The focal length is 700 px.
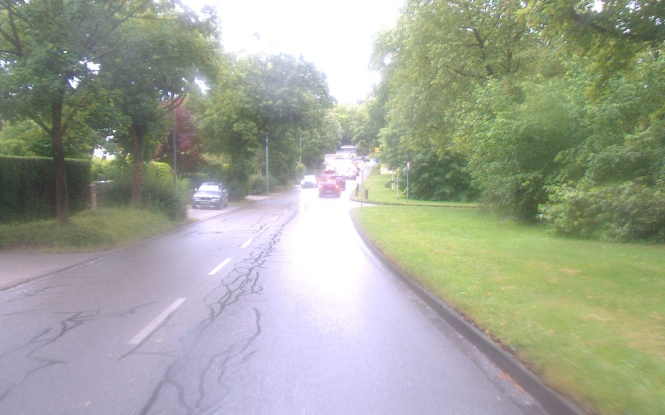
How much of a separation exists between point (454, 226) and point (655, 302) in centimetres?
1748

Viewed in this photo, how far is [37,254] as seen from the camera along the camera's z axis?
58.2 ft

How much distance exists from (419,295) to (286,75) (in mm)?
41858

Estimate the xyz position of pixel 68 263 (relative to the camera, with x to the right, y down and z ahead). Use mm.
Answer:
(-6031, 1230, 15879)

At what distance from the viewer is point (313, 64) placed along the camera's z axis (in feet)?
161

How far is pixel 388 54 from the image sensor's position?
45975 millimetres

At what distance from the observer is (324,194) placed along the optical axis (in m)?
59.8

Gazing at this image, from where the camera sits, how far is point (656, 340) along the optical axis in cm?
639

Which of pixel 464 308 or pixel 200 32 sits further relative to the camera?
pixel 200 32

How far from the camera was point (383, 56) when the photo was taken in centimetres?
4086

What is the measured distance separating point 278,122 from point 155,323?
41.3 metres

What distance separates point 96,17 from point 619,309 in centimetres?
1151

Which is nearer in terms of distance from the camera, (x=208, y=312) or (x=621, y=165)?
(x=208, y=312)

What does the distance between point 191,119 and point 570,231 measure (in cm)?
3794

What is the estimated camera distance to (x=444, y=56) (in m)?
36.8

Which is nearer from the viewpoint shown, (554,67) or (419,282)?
(419,282)

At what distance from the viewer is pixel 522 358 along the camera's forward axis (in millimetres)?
6234

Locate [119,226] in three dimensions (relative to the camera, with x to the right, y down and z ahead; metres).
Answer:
(-6.92, 0.60, 22.52)

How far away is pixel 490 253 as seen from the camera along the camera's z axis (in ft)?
48.5

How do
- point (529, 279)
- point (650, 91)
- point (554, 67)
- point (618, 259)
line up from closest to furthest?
point (529, 279)
point (618, 259)
point (650, 91)
point (554, 67)

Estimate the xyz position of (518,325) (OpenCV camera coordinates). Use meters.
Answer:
(1.88, 1.13, 7.18)

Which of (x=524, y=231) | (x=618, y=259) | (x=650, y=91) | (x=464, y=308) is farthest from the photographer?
(x=650, y=91)

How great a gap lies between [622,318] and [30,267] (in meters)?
12.2
